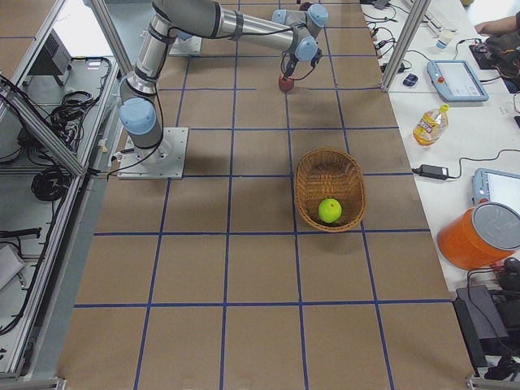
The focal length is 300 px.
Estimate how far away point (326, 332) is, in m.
0.902
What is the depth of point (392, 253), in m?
1.023
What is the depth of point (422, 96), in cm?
149.9
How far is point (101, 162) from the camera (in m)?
2.179
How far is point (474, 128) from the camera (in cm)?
139.3
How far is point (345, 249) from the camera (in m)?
1.030
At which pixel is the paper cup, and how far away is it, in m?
(445, 36), 1.623 m
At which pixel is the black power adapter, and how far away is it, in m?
(431, 171), 1.256 m
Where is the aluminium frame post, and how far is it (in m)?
(417, 15), 1.101 m
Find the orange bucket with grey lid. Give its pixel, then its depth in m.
(486, 234), 0.916 m
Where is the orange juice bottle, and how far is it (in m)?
(431, 127), 1.263 m
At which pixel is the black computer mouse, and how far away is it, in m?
(411, 80), 1.523 m
